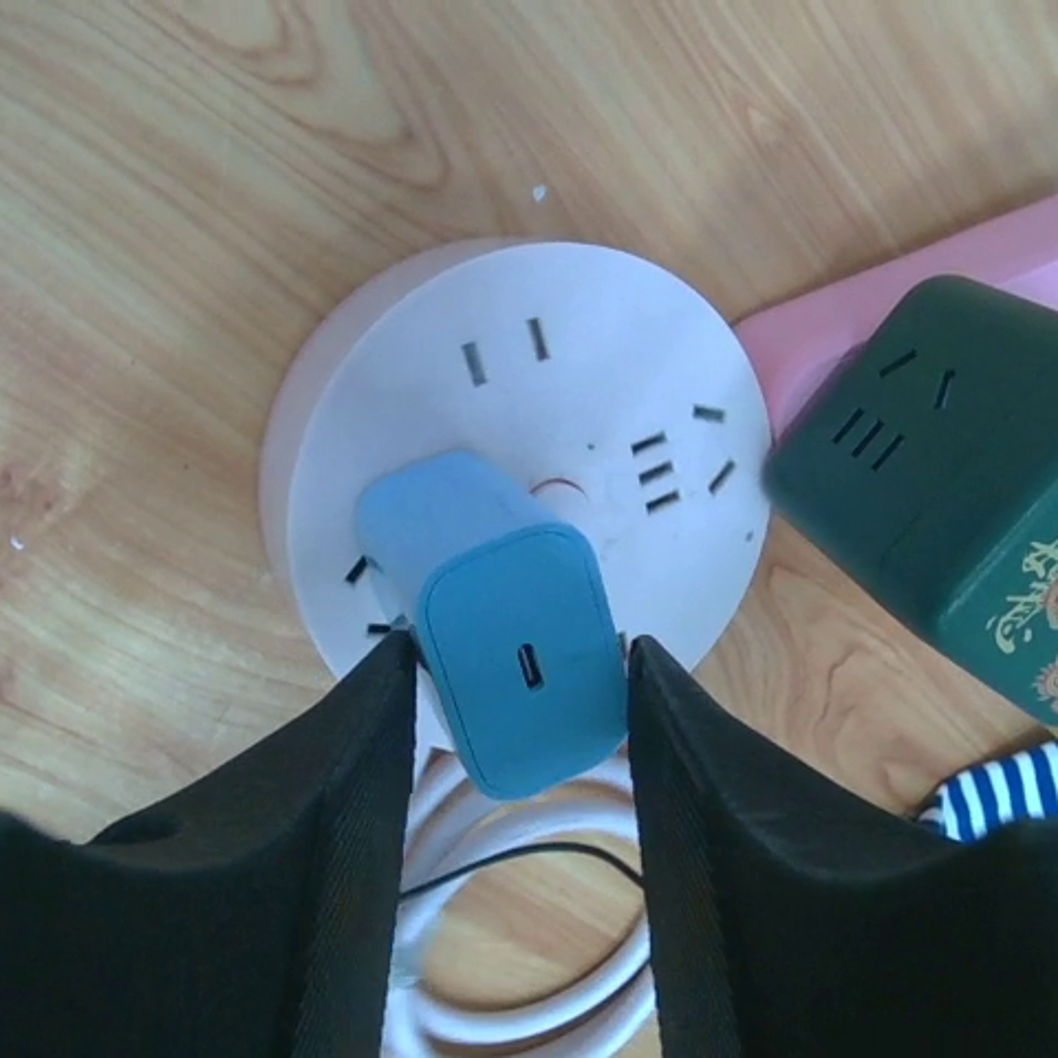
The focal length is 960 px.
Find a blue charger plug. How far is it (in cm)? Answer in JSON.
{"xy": [488, 567], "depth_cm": 13.3}
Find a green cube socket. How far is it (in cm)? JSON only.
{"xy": [1015, 468], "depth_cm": 14.7}
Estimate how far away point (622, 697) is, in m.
0.143
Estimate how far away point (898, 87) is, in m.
0.218
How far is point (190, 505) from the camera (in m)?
0.181
